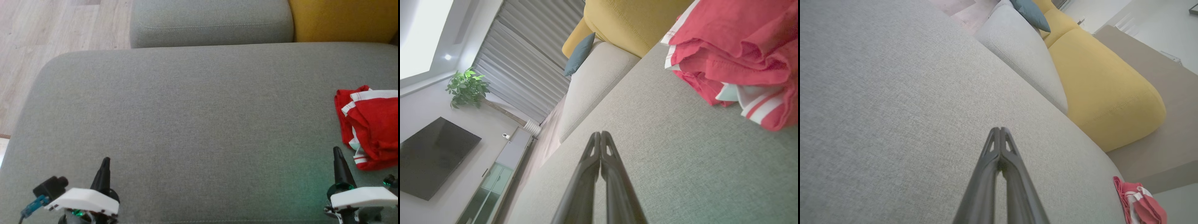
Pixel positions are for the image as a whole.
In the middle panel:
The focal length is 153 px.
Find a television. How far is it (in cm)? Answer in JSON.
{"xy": [434, 156], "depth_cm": 203.0}
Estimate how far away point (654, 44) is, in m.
0.526
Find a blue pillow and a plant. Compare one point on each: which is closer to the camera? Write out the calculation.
Blue pillow: pixel (580, 54), depth ~ 165.1 cm
Plant: pixel (467, 88), depth ~ 289.8 cm
Comparison: 165.1 < 289.8
Answer: blue pillow
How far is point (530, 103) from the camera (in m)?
4.090
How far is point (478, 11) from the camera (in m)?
2.959
